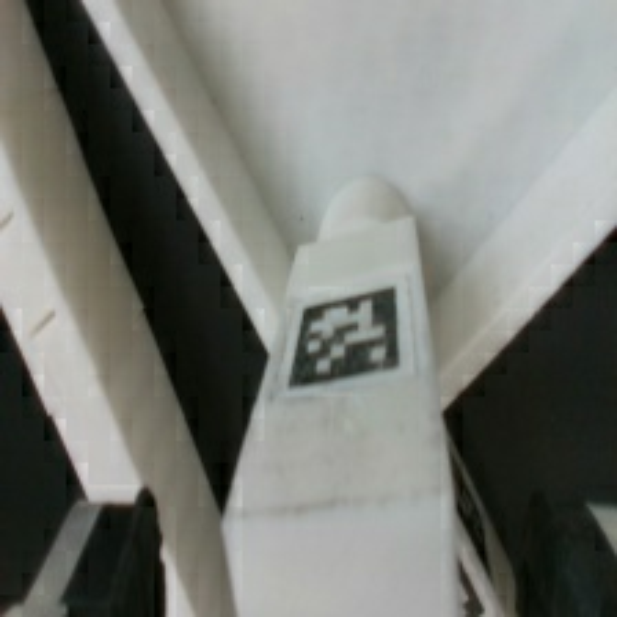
Which of the panel seen at [414, 111] and the leg seen at [345, 359] is at the greater distance from the camera?
(1) the panel
(2) the leg
1
Is pixel [351, 205] farther from the camera than pixel [232, 334]?
(1) No
(2) Yes
1
How far into the scene is pixel [199, 67], counting from the camera?
(1) 0.138 metres
(2) 0.219 metres
(3) 0.087 metres
(4) 0.347 metres
1
If I'm looking through this camera, how far away is pixel [243, 177]?
(1) 0.067 metres
(2) 0.032 metres
(3) 0.139 metres
3
Tell me if pixel [221, 353] is beyond 0.09 metres from the camera.
(1) No
(2) Yes
2
From the camera, how far is pixel [34, 78]?
(1) 0.032 metres
(2) 0.052 metres
(3) 0.140 metres
(4) 0.086 metres
3
